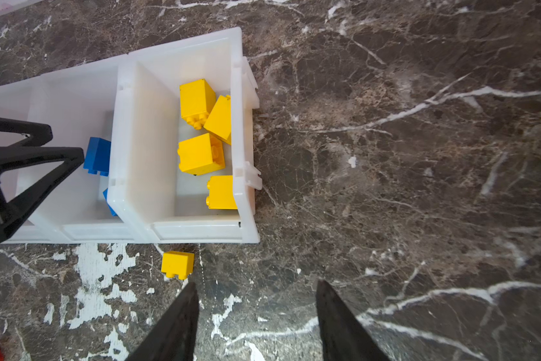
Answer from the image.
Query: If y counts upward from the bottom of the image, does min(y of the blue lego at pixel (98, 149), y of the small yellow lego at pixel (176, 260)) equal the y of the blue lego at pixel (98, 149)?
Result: no
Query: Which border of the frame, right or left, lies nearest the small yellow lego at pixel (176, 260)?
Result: left
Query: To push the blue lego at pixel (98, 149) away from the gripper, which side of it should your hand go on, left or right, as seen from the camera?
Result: right
